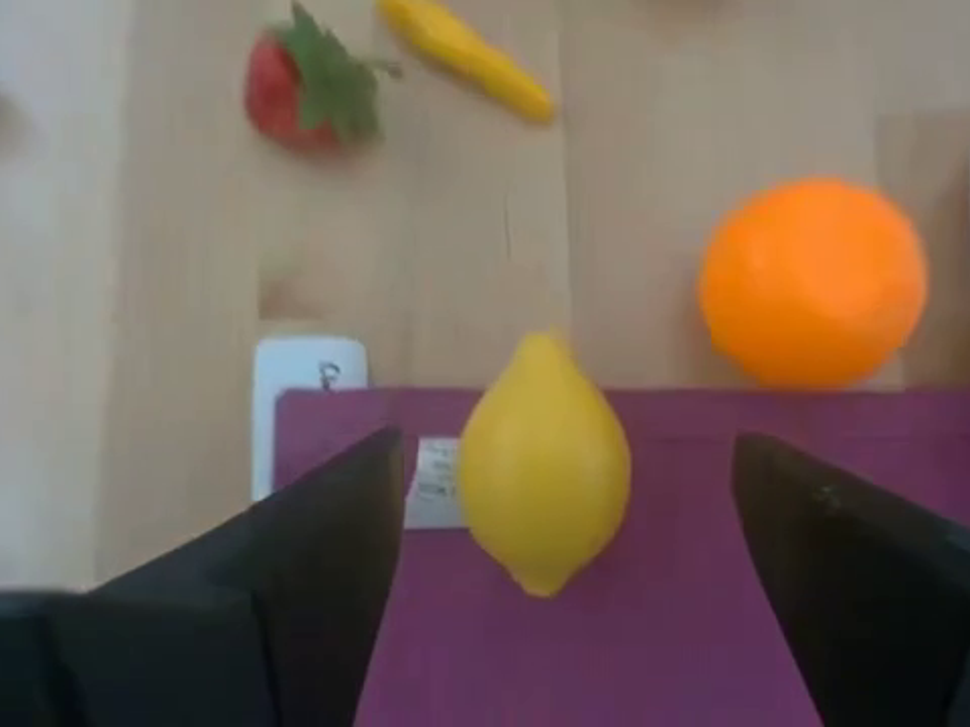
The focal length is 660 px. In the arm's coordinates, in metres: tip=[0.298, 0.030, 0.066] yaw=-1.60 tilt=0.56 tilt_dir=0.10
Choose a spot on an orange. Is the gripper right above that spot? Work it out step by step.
Orange: at (811, 285)
Where the gripper would land: (575, 475)
Error right in the picture ≈ 0.054 m
Error up in the picture ≈ 0.043 m
Picture right, in the arm's axes = (cos(yaw), sin(yaw)) = (cos(-1.60), sin(-1.60)) = (-0.029, -1.000)
Picture up, in the arm's axes = (-sin(yaw), cos(yaw)) = (1.000, -0.029)
Move = error right × picture right + error up × picture up = 0.054 × (-0.029, -1.000) + 0.043 × (1.000, -0.029) = (0.041, -0.055) m
New position = tip + move = (0.298, 0.030) + (0.041, -0.055) = (0.339, -0.025) m
Distance to move = √(0.041² + (-0.055)²) = 0.069 m
Lined up (within 0.02 m)? 0.069 ≥ 0.02, so no
